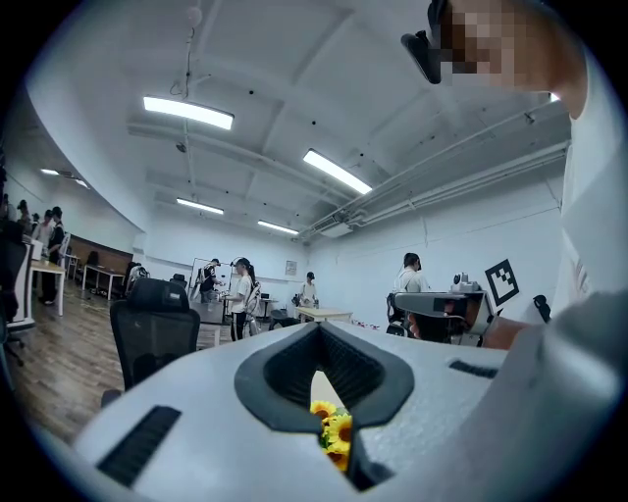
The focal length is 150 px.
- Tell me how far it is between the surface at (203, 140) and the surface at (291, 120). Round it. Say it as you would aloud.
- One hundred seventy-two centimetres
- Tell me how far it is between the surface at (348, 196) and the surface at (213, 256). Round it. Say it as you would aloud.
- Four hundred sixty-two centimetres
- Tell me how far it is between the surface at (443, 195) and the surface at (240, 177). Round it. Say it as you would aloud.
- Four hundred twenty-five centimetres
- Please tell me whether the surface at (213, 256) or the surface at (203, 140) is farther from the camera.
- The surface at (213, 256)
